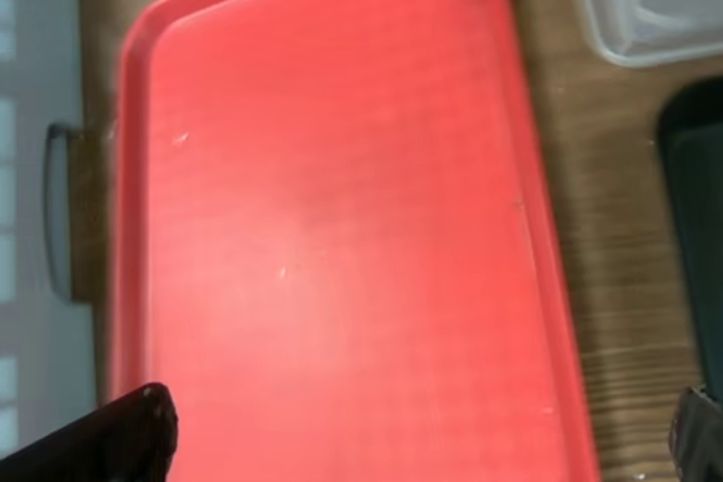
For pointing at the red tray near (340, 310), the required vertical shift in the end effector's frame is down.
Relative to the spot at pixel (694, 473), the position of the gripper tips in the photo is higher.
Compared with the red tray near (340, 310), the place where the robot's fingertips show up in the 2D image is lower.
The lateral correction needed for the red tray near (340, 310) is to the left.
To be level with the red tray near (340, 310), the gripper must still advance 19.5 centimetres.
